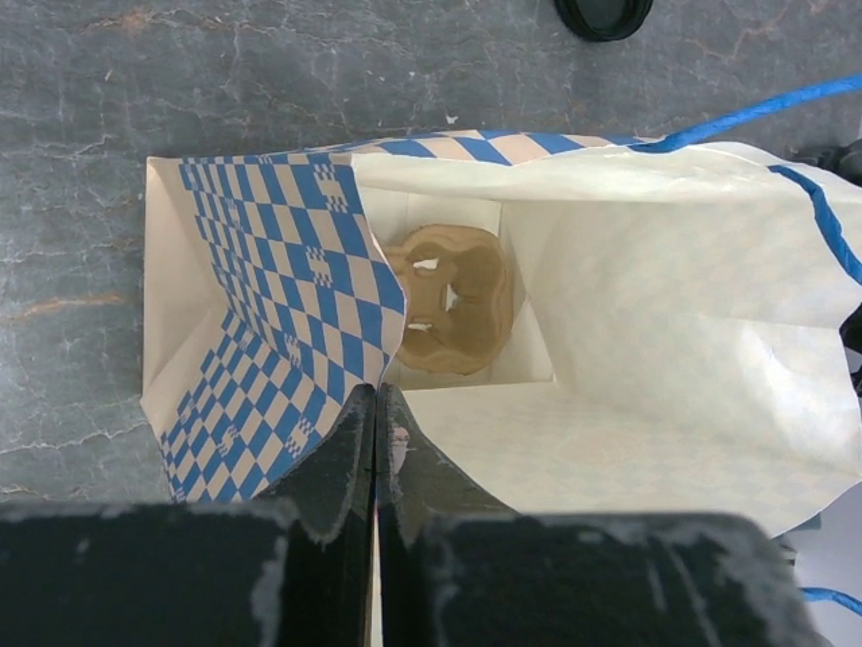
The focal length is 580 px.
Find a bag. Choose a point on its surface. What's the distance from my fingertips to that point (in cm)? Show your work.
Where the fingertips would meet: pixel (376, 398), depth ~ 14.9 cm
Bag: pixel (661, 396), depth ~ 32.9 cm
Ahead = object depth - fingertip depth = 32.9 - 14.9 = 18.0 cm
Right of the fingertips ~ 16.0 cm
Down from the fingertips ~ 2.2 cm
Distance = sqrt(ahead**2 + right**2 + down**2) = sqrt(18.0**2 + 16.0**2 + 2.2**2) = 24.2 cm
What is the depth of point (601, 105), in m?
0.529
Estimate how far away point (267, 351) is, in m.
0.252
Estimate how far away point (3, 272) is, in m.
0.330
